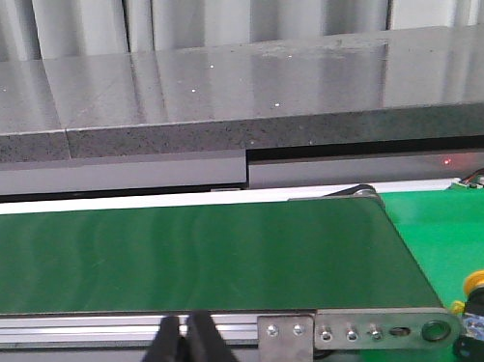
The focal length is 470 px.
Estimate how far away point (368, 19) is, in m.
1.089
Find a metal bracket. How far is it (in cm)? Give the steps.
Location: (286, 352)
Edge pixels: (259, 357), (312, 357)
Apparent size = 312 − 259 = 53 px
True size ≈ 3.3 cm
Depth = focal length × true size ÷ apparent size = 470 × 3.3 ÷ 53 = 29.3 cm
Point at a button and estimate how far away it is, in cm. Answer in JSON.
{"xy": [476, 327], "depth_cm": 31.8}
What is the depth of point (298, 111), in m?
0.569
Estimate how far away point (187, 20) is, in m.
1.115
